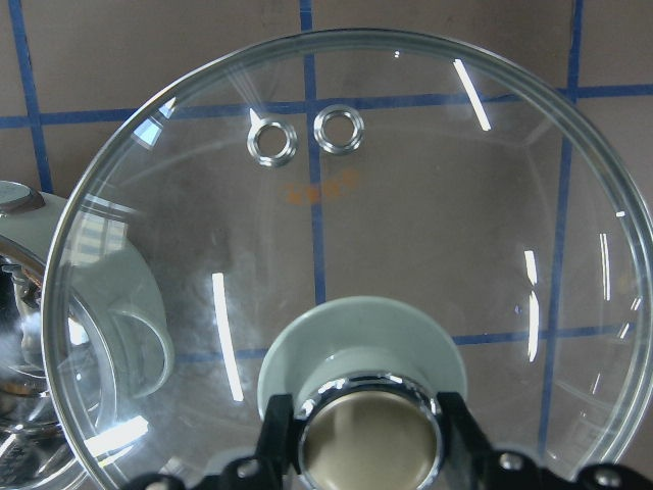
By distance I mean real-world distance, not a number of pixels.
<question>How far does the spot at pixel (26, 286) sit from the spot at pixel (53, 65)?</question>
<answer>0.188 metres</answer>
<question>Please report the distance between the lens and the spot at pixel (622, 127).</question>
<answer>0.437 metres</answer>
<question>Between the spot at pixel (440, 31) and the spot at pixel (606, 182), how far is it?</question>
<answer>0.262 metres</answer>
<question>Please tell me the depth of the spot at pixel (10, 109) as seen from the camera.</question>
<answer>0.407 metres</answer>
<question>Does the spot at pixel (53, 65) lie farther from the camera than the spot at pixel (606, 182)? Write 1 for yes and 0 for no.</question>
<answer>1</answer>
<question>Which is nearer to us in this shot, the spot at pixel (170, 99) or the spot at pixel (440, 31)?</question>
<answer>The spot at pixel (170, 99)</answer>
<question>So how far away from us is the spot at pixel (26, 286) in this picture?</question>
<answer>0.387 metres</answer>
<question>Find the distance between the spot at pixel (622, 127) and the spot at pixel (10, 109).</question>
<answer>0.550 metres</answer>
